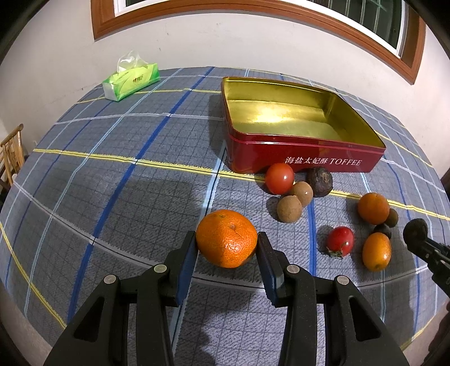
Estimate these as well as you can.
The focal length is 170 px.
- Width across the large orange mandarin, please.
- 3.9 cm
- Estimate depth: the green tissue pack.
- 30.2 cm
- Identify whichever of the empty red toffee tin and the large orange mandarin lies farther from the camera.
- the empty red toffee tin
